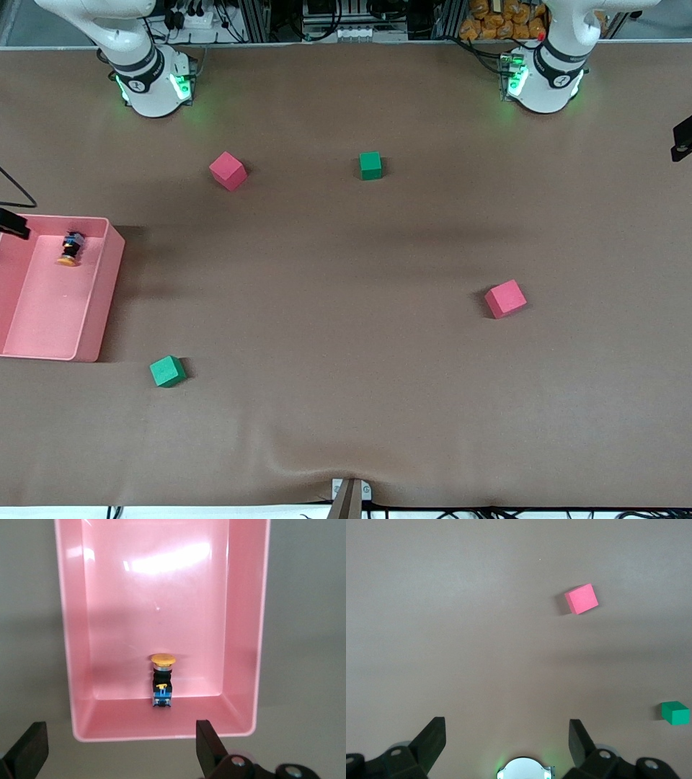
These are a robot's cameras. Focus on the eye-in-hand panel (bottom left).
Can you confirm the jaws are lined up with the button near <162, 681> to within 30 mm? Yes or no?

No.

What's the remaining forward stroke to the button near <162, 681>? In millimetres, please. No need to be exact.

Roughly 225 mm.

